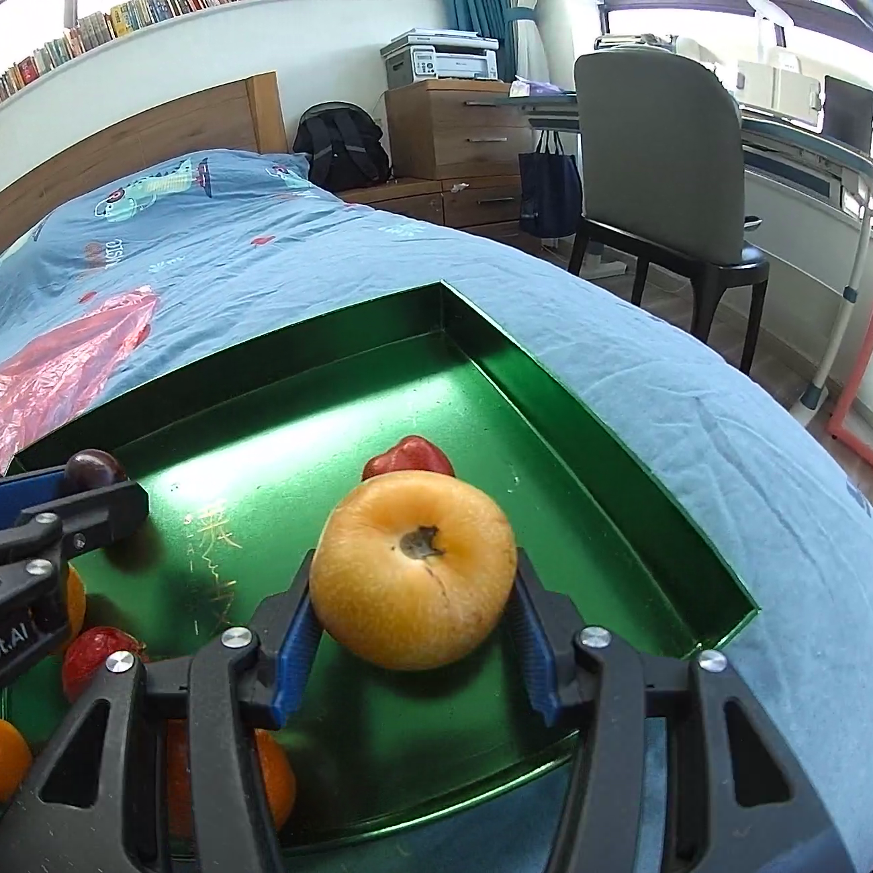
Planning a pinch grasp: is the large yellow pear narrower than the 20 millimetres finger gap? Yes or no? No.
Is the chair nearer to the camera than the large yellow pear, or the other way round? The large yellow pear.
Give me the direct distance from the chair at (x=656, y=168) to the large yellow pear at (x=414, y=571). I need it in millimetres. 918 millimetres.
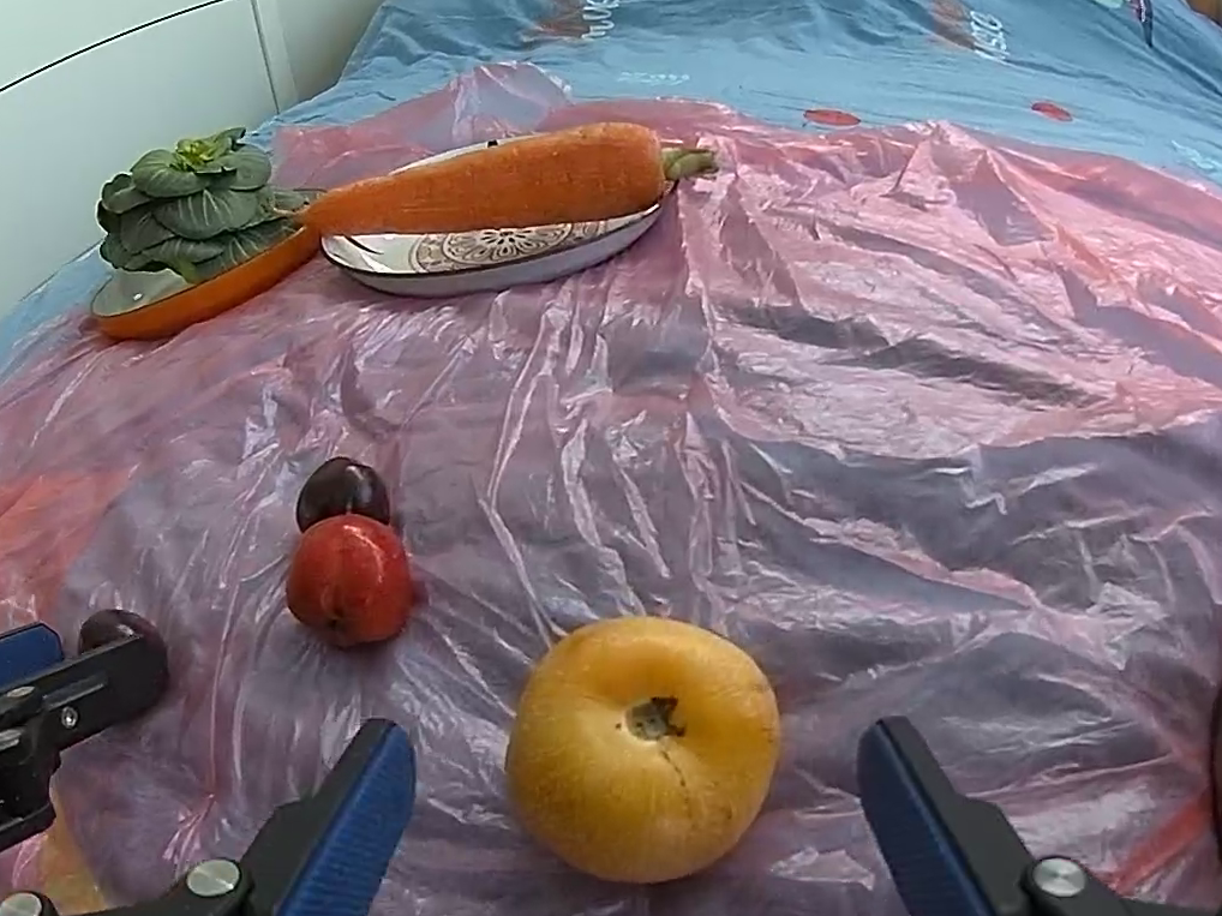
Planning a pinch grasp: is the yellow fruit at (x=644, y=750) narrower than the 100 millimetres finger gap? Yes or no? Yes.
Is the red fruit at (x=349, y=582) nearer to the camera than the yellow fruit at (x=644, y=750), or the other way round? The yellow fruit.
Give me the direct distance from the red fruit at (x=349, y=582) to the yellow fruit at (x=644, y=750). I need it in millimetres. 87 millimetres.
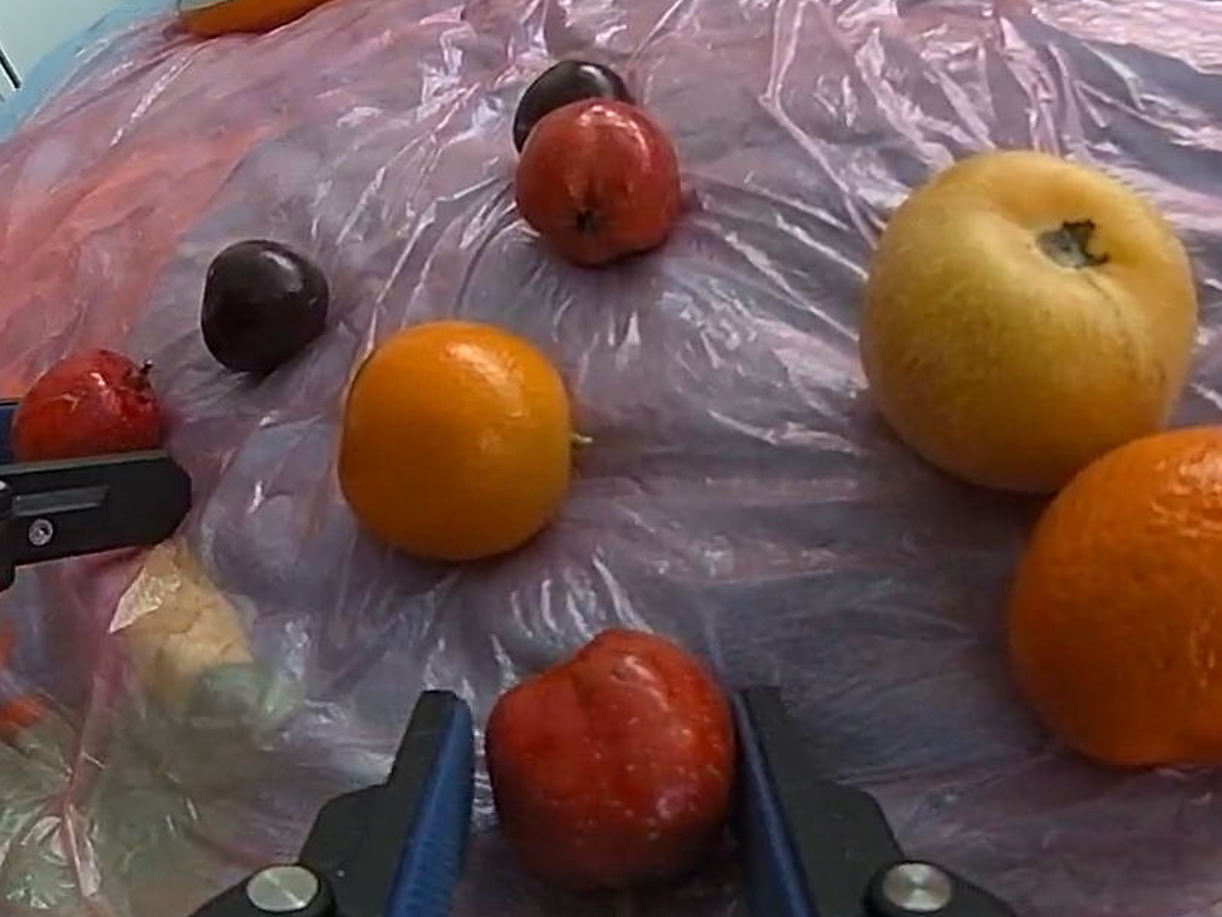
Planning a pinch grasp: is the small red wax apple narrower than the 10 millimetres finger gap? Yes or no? No.
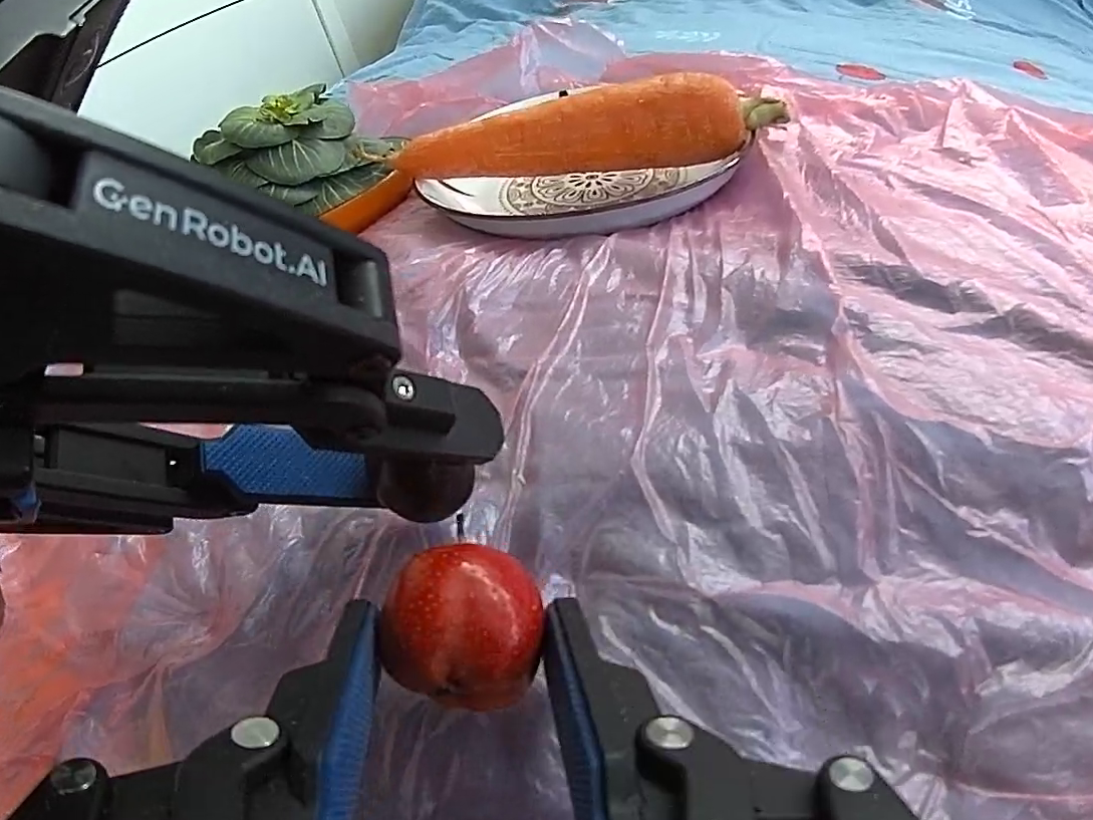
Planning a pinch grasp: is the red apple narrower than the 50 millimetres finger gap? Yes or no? Yes.
